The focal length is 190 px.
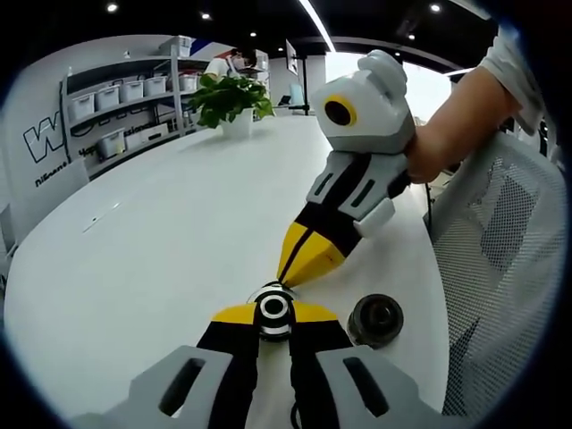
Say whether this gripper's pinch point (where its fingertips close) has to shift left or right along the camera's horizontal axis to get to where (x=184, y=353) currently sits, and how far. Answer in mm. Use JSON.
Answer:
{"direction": "left", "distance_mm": 40}

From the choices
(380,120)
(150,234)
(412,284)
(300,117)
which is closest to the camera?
(380,120)

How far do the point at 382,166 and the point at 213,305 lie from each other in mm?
177

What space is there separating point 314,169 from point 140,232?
1.137ft

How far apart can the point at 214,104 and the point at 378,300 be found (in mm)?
791

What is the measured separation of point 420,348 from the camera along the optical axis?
9.3 centimetres

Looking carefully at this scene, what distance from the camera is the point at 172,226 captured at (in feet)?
0.787

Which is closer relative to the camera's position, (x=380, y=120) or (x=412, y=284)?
(x=380, y=120)

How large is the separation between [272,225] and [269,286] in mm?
103

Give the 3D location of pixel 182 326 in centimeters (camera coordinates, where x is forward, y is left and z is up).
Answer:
(12.3, 8.3, -9.0)

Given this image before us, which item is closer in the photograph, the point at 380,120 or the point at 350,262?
the point at 380,120

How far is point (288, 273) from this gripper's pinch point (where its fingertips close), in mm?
26

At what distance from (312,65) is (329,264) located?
586.7cm

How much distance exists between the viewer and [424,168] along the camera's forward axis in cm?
14.4

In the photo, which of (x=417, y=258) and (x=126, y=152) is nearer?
(x=417, y=258)

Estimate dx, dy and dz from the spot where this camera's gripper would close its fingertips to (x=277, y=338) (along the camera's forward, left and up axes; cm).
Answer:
(-0.4, 0.7, -2.3)

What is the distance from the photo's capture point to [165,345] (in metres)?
0.106

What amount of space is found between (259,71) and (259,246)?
15.894ft

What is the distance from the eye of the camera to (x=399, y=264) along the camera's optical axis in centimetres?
17.0

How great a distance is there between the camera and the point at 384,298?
0.121 m

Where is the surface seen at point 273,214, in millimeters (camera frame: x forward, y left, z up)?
(253, 13, 4)

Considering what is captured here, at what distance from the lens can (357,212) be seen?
0.396ft

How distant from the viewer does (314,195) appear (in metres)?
0.164

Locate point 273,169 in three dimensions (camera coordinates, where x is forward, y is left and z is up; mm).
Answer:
(393, 19, 103)

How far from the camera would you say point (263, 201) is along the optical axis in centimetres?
28.2

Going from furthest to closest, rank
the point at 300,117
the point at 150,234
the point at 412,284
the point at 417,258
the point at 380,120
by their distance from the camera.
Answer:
the point at 300,117
the point at 150,234
the point at 417,258
the point at 412,284
the point at 380,120

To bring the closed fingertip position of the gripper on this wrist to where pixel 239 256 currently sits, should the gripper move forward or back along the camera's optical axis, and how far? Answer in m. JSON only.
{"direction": "forward", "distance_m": 0.075}
